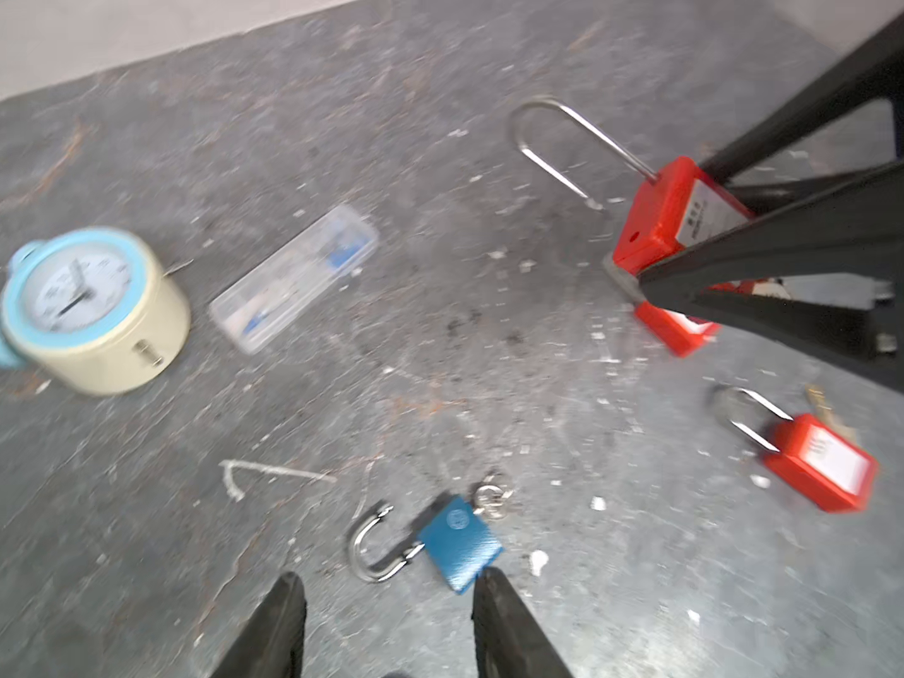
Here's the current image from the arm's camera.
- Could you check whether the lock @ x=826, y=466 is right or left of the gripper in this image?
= right
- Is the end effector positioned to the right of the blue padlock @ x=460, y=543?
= No
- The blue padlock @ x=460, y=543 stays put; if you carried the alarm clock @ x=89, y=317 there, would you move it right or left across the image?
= right
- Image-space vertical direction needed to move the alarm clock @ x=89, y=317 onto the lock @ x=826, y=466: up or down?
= down
